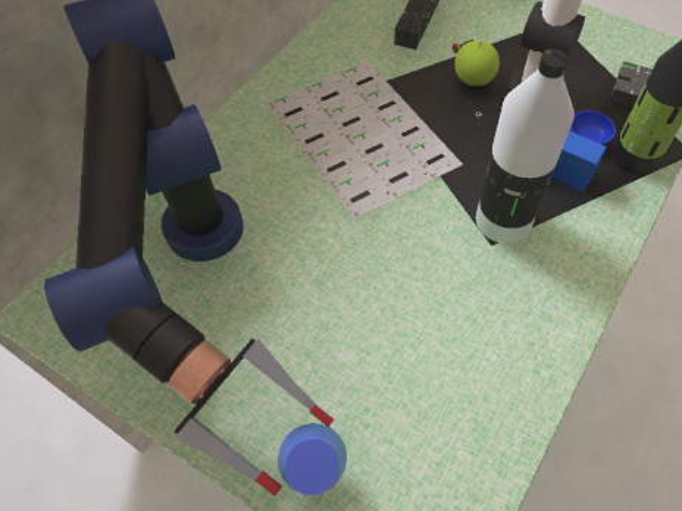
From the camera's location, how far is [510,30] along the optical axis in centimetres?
117.3

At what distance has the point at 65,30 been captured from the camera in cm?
83.9

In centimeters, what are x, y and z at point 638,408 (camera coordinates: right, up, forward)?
(80.5, -41.6, 156.9)

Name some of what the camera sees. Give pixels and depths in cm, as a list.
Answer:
- box (419, 9): 115.5 cm
- bottle (670, 91): 82.3 cm

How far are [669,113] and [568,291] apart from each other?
0.30 metres

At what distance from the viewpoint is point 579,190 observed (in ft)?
3.12

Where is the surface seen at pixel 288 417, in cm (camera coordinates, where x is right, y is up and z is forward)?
(-6.6, -21.0, 78.2)

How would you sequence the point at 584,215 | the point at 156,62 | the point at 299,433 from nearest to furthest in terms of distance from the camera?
the point at 299,433 < the point at 156,62 < the point at 584,215

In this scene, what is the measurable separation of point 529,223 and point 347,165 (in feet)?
1.02

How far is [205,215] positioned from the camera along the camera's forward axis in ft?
2.84

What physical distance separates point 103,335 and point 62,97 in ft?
1.30

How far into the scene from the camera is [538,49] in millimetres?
947

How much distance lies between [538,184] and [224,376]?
1.533 ft

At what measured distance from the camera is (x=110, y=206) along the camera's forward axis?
0.69m

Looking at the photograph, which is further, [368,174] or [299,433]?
[368,174]

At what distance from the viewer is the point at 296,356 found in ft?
2.71

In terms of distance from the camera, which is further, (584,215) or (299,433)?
(584,215)

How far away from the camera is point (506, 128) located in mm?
736
